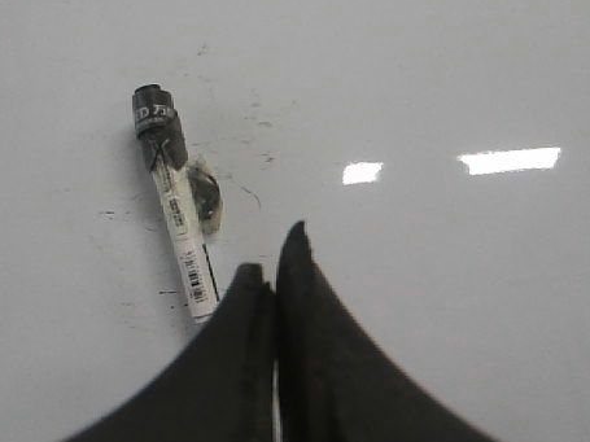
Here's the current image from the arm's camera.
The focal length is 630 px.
> I want the depth gap: how far behind the spot at pixel (202,381) is the spot at pixel (476,364)? Answer in a sentence.
Compared with the spot at pixel (202,381), the spot at pixel (476,364) is farther from the lens by 24.4 cm.
> How far do you reckon the marker at pixel (174,196) is from the spot at pixel (507,290)? Answer in a sentence.
As the crow flies, the marker at pixel (174,196) to the spot at pixel (507,290) is 17.1 cm.
> what is distance of the spot at pixel (466,428) to the camera
Answer in a sentence.
The picture puts the spot at pixel (466,428) at a depth of 7.1 cm.
> Find the distance between the marker at pixel (174,196) and the camera. Answer in a sentence.
Relative to the camera, the marker at pixel (174,196) sits at a depth of 30.0 cm.
> How far is it from the spot at pixel (499,64) over to the spot at pixel (476,157)? Answer in a sentence.
The straight-line distance between the spot at pixel (499,64) and the spot at pixel (476,157) is 5.1 cm.
> What's the as-the-crow-flies distance from the spot at pixel (466,428) to the spot at pixel (13,214)? Answer in a sentence.
The Euclidean distance from the spot at pixel (466,428) to the spot at pixel (13,214) measures 30.6 cm.
> Please verify whether the lens is less than 20 cm from the spot at pixel (499,64). (Y/N)
N.
